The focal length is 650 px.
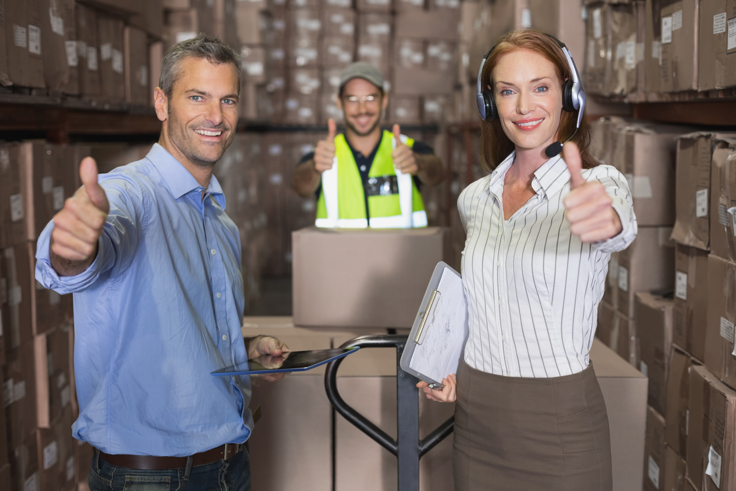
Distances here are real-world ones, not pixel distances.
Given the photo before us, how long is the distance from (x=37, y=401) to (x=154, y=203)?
58.4 inches

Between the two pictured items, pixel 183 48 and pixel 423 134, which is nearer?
pixel 183 48

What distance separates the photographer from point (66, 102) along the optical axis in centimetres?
263

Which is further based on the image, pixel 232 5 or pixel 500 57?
pixel 232 5

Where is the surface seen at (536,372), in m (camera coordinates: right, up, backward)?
(0.36, -0.27, -1.38)

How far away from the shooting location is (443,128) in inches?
265

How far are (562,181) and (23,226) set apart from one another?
1.89 metres

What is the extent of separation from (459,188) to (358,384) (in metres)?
4.28

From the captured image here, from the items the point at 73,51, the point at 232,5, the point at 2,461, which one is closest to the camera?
the point at 2,461

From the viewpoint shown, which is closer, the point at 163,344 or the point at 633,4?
the point at 163,344

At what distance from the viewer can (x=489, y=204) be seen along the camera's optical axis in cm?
154

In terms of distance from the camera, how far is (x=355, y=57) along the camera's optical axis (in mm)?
6676

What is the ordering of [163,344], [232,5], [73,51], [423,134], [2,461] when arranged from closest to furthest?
[163,344] → [2,461] → [73,51] → [232,5] → [423,134]

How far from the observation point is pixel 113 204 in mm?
1264

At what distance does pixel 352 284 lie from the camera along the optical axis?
241 cm

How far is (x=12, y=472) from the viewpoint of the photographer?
7.32 ft

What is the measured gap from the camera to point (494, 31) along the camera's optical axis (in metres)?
4.28

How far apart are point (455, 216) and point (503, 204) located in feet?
14.0

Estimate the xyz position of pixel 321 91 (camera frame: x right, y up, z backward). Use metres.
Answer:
(-0.49, 1.62, -6.78)

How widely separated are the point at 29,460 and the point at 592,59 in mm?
2979

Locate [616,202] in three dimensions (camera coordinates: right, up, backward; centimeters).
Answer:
(45, 8, -116)

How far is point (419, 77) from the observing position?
6512 mm

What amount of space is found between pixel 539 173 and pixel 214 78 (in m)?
0.78
